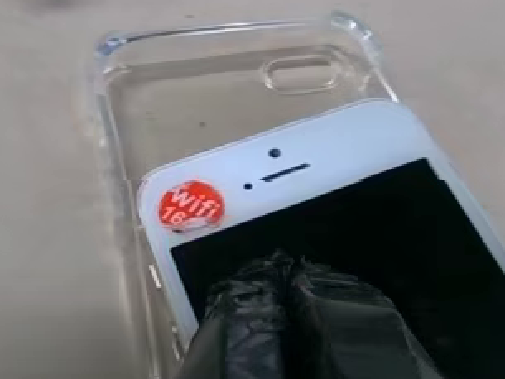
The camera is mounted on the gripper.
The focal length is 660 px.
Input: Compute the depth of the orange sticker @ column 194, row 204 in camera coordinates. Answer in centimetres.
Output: 11.3 centimetres.
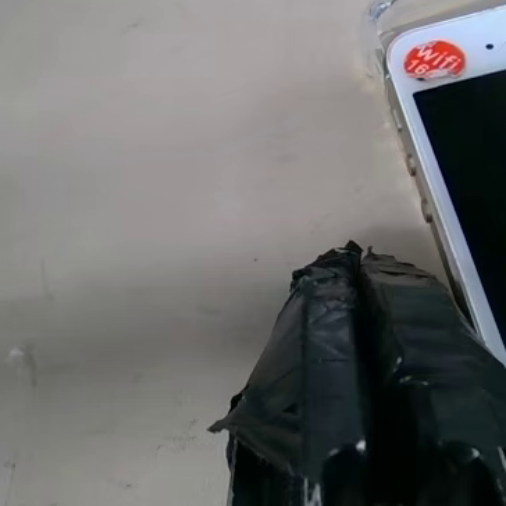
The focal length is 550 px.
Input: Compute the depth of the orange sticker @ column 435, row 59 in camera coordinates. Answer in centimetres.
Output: 11.4 centimetres.
